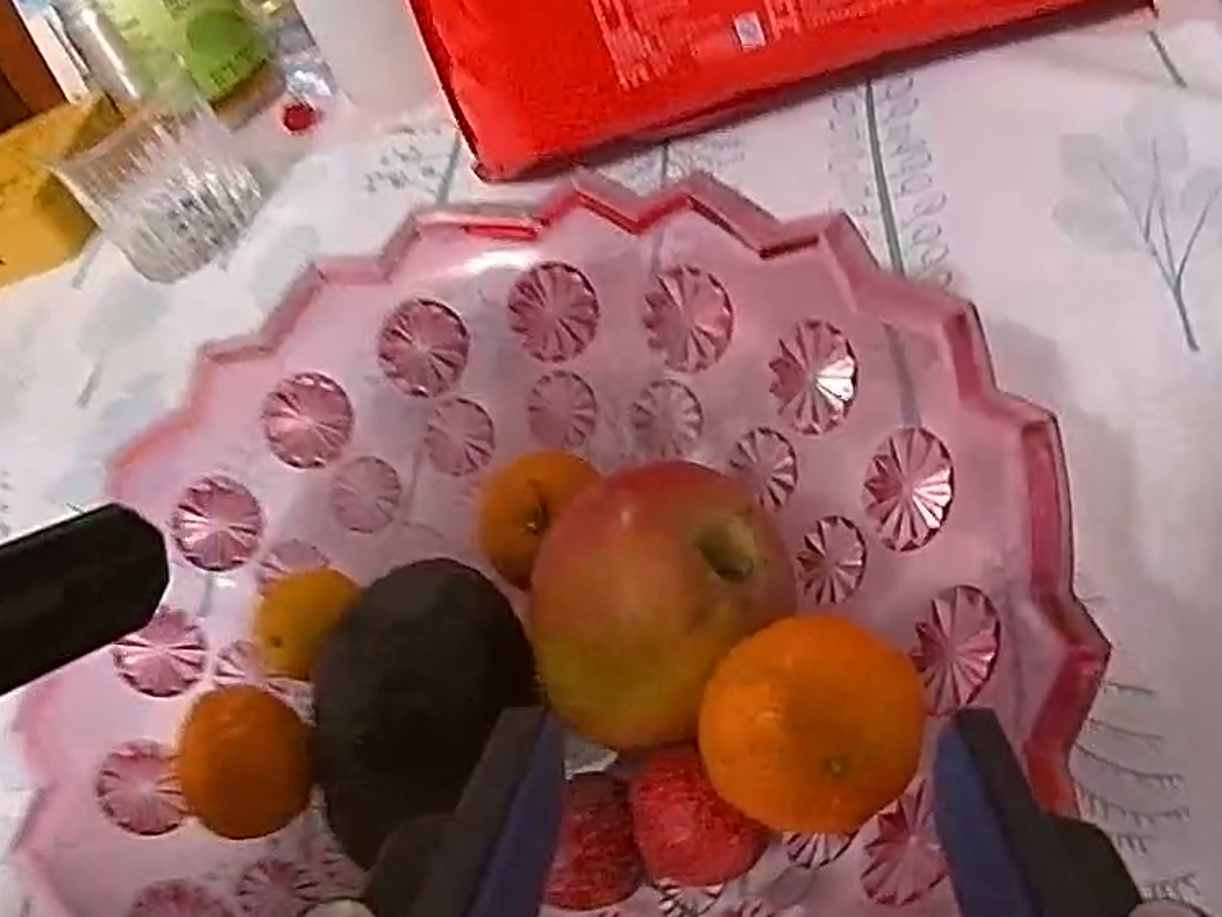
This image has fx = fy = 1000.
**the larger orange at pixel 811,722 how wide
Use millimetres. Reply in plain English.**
The breadth of the larger orange at pixel 811,722 is about 44 millimetres.

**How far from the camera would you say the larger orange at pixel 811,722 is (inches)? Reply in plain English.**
The camera sees the larger orange at pixel 811,722 at a depth of 7.3 inches.

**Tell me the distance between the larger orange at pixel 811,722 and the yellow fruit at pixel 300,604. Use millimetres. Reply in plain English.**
The 3D distance between the larger orange at pixel 811,722 and the yellow fruit at pixel 300,604 comes to 148 millimetres.

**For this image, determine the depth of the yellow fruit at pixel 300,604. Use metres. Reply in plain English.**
The yellow fruit at pixel 300,604 lies at roughly 0.250 metres from the camera.

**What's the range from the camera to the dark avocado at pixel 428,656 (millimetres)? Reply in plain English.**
The dark avocado at pixel 428,656 is at a depth of 226 millimetres.

